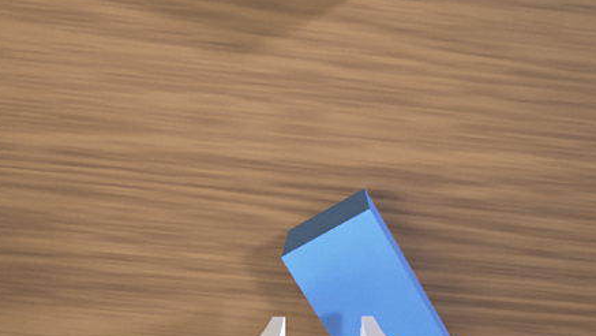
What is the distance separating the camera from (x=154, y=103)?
14.2cm

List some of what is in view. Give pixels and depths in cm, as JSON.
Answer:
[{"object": "block", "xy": [367, 284], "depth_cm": 12.8}]

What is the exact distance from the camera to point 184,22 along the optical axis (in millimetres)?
136

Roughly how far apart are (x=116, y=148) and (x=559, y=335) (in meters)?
0.158

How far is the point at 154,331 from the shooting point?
160 mm

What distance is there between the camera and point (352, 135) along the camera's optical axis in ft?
0.458

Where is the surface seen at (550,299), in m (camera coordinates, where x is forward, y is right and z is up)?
(0.147, 0.084, -0.044)

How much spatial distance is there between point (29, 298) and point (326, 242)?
10.4 centimetres

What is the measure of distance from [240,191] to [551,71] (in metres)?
0.103

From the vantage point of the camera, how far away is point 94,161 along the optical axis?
148 millimetres

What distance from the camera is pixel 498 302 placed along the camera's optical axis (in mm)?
149

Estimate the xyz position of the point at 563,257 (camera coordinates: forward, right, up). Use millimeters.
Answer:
(143, 87, -29)

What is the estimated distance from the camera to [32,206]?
0.502 ft

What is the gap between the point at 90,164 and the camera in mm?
148
